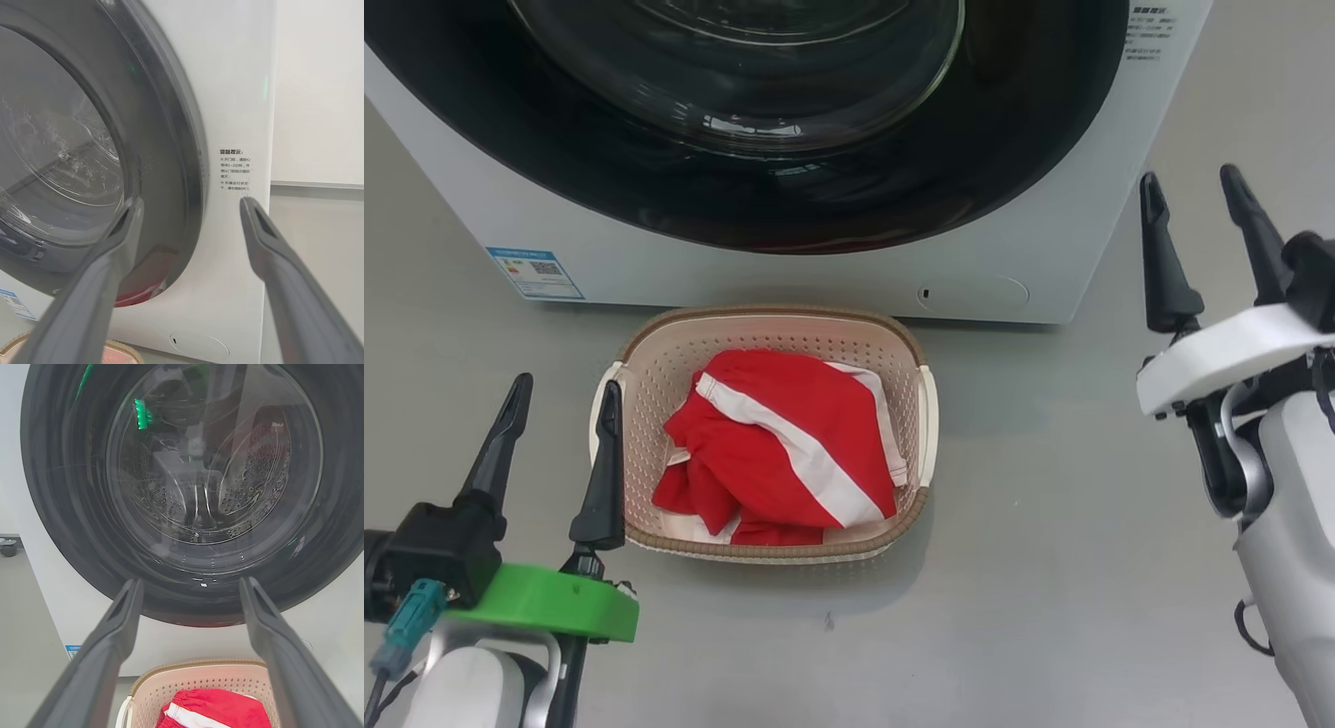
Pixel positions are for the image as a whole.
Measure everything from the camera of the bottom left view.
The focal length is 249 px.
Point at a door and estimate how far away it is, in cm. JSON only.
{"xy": [65, 490], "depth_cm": 29.5}
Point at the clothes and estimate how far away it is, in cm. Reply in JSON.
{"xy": [217, 707], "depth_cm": 37.8}
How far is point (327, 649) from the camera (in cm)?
48.5
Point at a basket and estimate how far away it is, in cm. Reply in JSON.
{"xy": [196, 671], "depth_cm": 41.5}
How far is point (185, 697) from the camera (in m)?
0.40
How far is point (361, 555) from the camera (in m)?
0.38
